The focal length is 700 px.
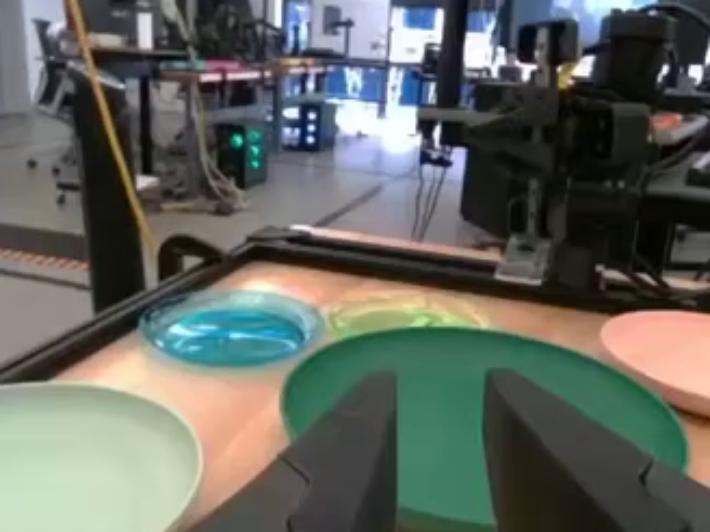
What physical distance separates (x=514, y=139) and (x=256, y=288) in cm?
31.0

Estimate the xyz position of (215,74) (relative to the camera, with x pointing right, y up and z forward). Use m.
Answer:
(-0.936, 1.285, 4.778)

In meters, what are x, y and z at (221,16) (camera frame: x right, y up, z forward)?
(-0.927, 1.742, 4.964)

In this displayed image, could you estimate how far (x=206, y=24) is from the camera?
4914 millimetres

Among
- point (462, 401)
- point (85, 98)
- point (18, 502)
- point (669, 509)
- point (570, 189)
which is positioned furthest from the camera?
point (85, 98)

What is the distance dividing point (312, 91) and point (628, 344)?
5.150 meters

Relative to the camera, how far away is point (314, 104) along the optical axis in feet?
18.180

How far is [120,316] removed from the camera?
24.13 inches

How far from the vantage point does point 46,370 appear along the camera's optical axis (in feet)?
1.716

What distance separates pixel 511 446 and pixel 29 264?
3835 mm

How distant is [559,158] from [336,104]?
502.8cm

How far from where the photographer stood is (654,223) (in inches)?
47.02

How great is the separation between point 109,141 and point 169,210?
3.088 m

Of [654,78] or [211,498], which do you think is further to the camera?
[654,78]

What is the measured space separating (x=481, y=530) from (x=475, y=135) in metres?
0.352

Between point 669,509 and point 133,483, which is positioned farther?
point 133,483

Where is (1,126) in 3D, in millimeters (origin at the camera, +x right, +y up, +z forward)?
(-3150, 1240, 6337)

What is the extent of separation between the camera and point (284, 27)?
5.535 meters

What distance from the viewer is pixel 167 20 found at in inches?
186.44

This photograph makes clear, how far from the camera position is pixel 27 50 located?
20.090ft

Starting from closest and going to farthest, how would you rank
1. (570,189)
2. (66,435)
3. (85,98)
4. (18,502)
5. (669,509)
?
(669,509)
(18,502)
(66,435)
(570,189)
(85,98)

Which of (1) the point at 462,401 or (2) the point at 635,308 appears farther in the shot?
(2) the point at 635,308

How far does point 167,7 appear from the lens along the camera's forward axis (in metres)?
4.749
